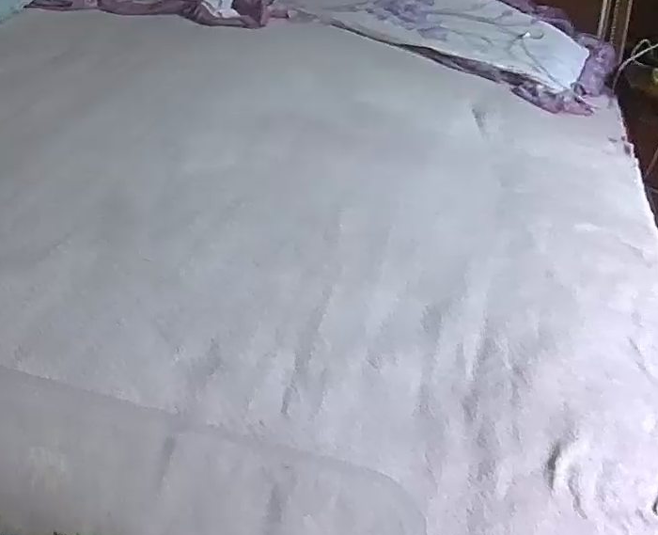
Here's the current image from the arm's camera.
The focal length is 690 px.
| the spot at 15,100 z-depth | 0.953 meters |
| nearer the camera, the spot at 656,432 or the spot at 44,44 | the spot at 656,432 |
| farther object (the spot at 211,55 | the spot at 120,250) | the spot at 211,55 |
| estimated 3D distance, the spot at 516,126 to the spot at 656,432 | 0.693 meters |
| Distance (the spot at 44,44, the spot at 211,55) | 0.318 meters |
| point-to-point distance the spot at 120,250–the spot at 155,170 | 0.178 meters |
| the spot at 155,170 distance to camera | 0.812 meters |
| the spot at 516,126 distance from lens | 1.178 meters |
